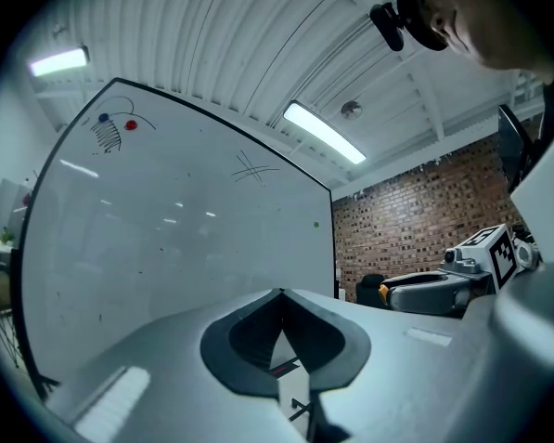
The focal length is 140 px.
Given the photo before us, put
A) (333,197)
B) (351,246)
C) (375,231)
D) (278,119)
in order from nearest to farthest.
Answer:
1. (278,119)
2. (375,231)
3. (351,246)
4. (333,197)

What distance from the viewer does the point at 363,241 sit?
78.53 inches

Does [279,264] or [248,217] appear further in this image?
[279,264]

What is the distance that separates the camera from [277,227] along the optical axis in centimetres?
52.2

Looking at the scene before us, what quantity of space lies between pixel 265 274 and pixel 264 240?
115 millimetres

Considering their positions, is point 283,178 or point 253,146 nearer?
point 253,146

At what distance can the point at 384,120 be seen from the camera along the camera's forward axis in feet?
4.224

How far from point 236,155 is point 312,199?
17.00 inches

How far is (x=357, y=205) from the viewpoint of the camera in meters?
2.201

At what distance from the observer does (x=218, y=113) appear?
4.382ft

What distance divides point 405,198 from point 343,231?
1149 mm

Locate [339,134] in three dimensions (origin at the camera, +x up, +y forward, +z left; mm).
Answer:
(906, 1239, -635)

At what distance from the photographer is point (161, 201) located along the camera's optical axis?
0.946ft

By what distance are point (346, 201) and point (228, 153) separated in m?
2.457

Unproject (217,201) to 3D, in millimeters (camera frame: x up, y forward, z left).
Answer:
(56, 388, 171)

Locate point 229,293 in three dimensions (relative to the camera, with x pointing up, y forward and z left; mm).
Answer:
(-198, 356, 132)

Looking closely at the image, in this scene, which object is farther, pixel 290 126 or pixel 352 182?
pixel 352 182

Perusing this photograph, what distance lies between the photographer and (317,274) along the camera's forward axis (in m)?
0.629

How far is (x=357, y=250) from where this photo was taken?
2.044 metres

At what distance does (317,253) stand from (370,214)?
1843mm

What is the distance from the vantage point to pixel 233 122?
1424 mm

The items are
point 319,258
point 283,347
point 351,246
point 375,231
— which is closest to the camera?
point 283,347

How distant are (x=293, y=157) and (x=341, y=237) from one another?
1.602 m
